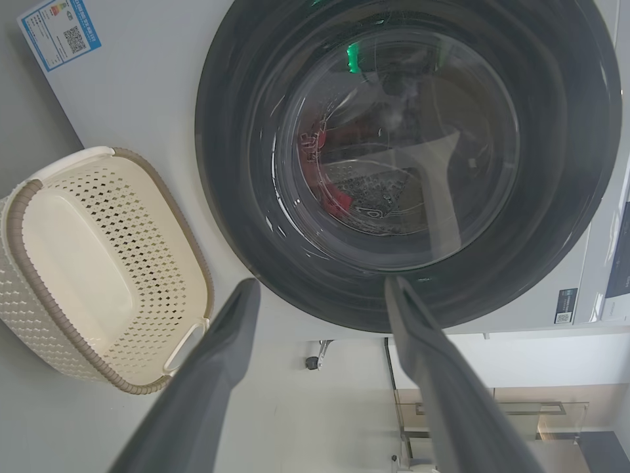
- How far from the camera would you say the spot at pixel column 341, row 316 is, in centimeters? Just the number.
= 44.0
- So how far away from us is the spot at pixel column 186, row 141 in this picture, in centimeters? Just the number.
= 40.8
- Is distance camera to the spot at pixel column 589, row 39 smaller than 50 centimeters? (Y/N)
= Y
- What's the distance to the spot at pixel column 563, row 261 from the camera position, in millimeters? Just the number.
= 408
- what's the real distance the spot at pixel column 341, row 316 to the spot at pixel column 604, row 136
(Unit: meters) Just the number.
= 0.349
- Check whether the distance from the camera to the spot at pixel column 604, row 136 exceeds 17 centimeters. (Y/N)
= Y
